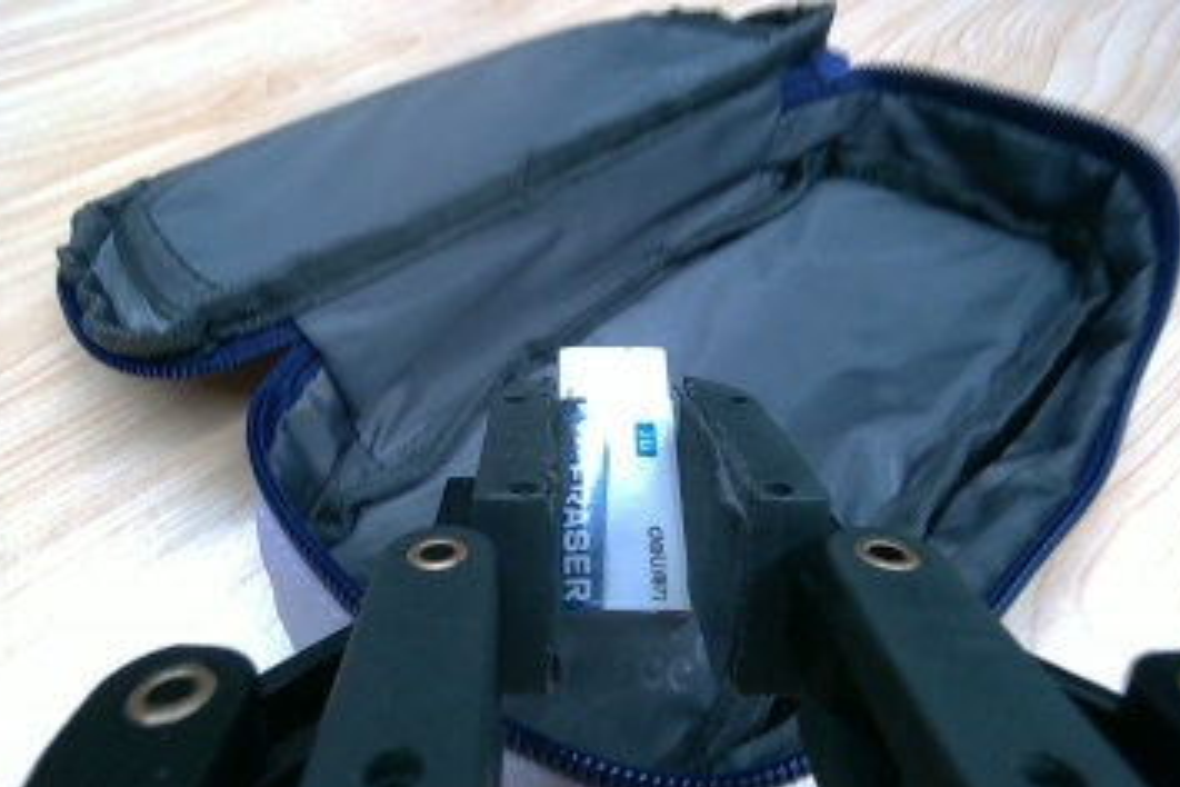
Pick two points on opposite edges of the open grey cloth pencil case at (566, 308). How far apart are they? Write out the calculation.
Physical span ≈ 23.5 cm
Endpoints: (65, 308), (1168, 308)
Span in pixels = 1168 - 65 = 1103 px
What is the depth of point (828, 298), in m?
0.198
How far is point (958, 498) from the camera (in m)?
0.145
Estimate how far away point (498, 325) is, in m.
0.177
